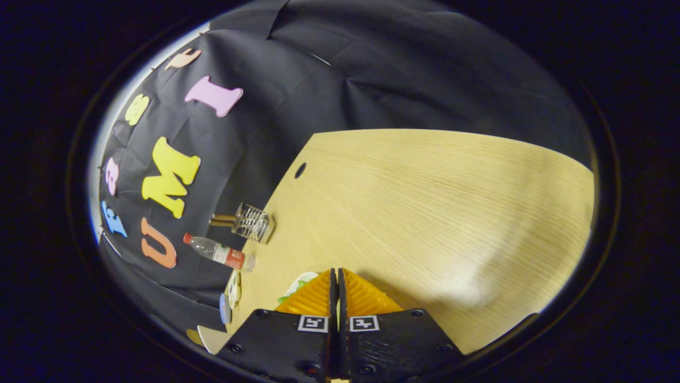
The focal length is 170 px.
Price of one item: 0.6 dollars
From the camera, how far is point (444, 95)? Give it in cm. 40.9 cm.
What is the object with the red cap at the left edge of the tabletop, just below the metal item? It is a clear plastic bottle with a red label.
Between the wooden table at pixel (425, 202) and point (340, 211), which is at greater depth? Point (340, 211).
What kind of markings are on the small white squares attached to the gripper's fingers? They have black-and-white blocky patterns, like square fiducial tags.
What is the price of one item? 0.6 dollars
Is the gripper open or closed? Closed, or nearly so
